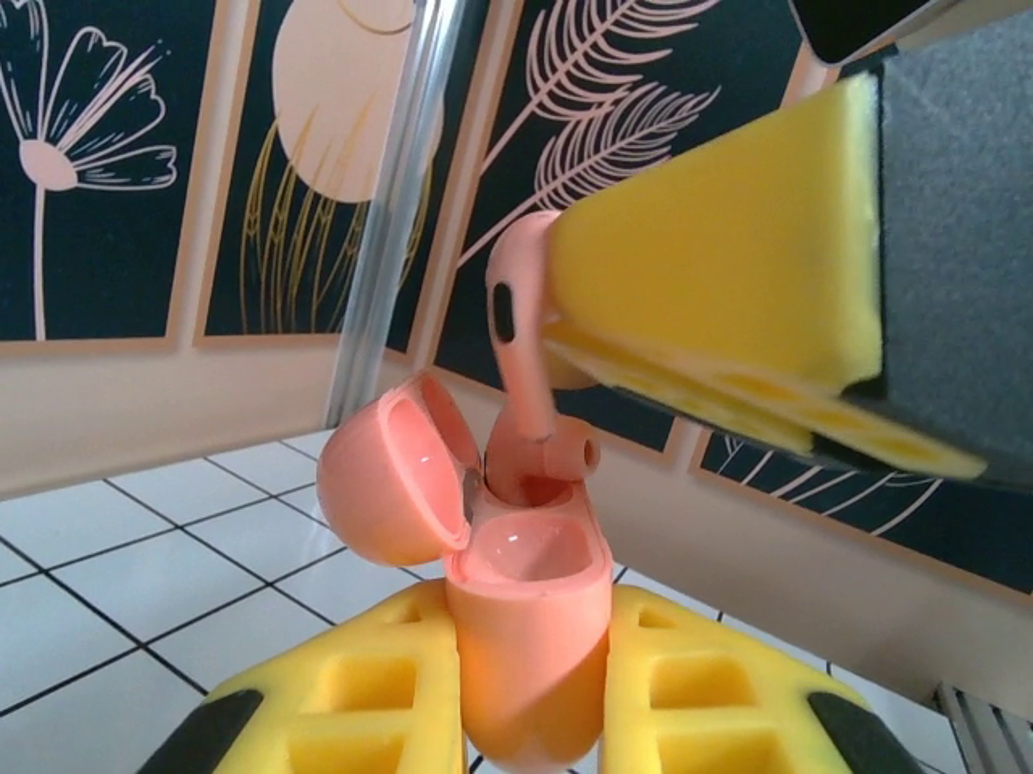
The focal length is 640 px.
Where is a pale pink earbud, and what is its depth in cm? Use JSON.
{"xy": [520, 331], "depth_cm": 8.7}
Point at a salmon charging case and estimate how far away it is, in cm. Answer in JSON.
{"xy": [526, 645], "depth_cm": 7.2}
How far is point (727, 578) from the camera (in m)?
0.68
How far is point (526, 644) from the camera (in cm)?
7.2
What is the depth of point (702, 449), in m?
0.68
